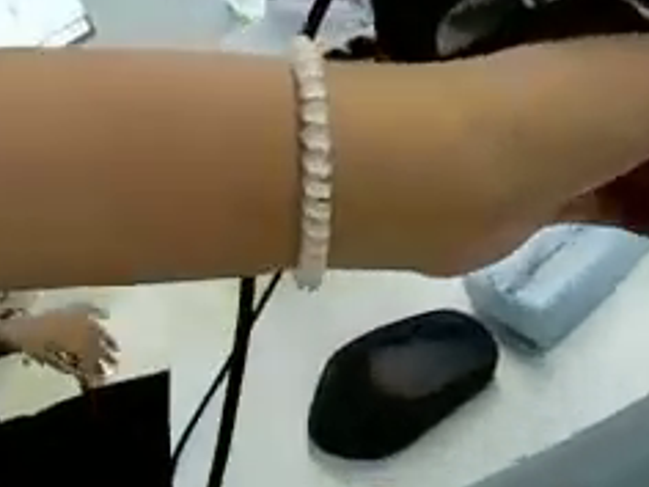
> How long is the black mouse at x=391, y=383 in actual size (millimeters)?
Approximately 102 millimeters
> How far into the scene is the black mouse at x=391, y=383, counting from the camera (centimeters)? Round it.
Approximately 27 centimeters
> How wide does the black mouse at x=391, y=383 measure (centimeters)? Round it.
Approximately 6 centimeters
